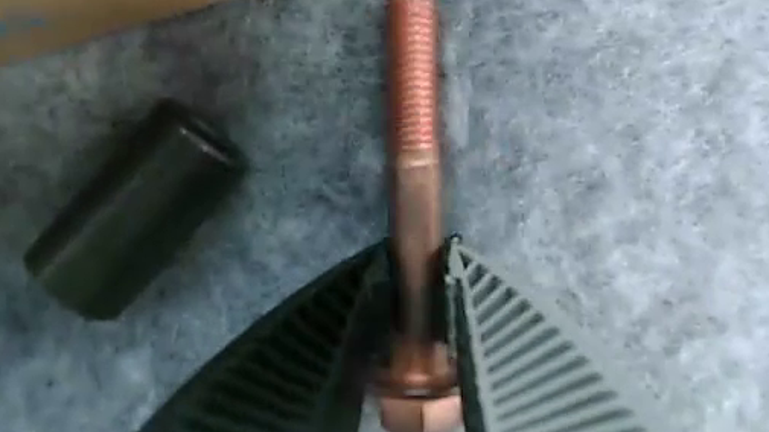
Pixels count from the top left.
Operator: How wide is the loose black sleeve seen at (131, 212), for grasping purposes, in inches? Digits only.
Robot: 0.7
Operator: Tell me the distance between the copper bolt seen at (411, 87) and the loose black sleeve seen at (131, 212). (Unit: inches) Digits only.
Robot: 1.9
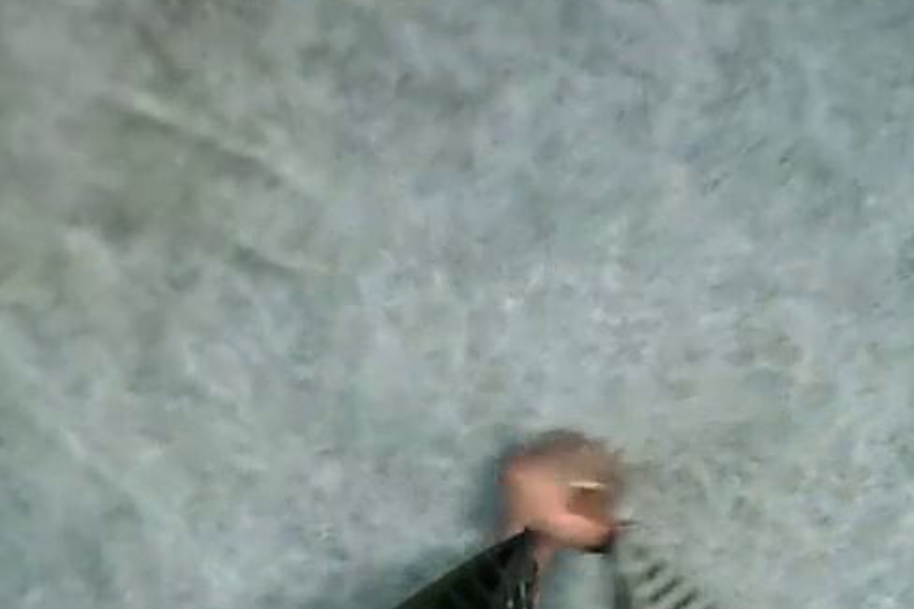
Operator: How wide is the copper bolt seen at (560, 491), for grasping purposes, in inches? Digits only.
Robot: 0.7
